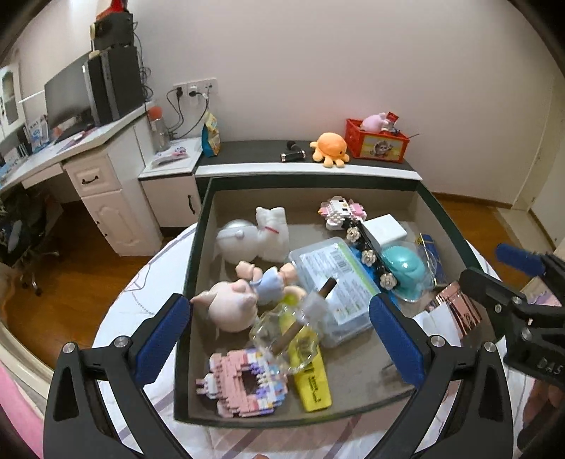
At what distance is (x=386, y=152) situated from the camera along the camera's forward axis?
3.378 ft

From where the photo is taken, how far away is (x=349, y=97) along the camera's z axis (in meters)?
1.001

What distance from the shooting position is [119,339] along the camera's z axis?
0.062m

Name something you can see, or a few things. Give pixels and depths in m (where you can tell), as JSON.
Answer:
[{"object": "black computer tower", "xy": [113, 81]}, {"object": "plain pale wall", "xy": [317, 63], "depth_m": 0.866}, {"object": "monitor", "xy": [65, 96]}, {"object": "white desk", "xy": [99, 176], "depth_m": 0.669}, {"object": "floor", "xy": [71, 278]}, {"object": "double socket", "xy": [194, 88], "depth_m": 0.911}]

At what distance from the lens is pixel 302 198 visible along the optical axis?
255 millimetres

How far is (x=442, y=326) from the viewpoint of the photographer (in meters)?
0.116

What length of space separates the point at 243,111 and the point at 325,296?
116.5 cm

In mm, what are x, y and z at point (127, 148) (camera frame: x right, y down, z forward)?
(-669, -377, 755)

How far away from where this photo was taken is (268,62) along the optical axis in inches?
33.81

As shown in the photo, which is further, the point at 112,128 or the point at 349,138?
the point at 349,138

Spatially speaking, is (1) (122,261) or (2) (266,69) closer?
(2) (266,69)

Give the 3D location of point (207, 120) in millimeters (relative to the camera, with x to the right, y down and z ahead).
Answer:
(-340, -549, 930)

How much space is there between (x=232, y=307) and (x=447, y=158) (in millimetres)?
1878

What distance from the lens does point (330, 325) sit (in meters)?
0.146

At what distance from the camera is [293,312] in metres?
0.143

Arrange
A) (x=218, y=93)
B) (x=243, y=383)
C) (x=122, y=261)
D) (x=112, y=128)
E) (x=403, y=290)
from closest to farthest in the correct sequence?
(x=243, y=383) < (x=403, y=290) < (x=112, y=128) < (x=218, y=93) < (x=122, y=261)

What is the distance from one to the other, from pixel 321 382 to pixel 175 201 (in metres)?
1.052

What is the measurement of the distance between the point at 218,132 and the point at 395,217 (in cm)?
102.0
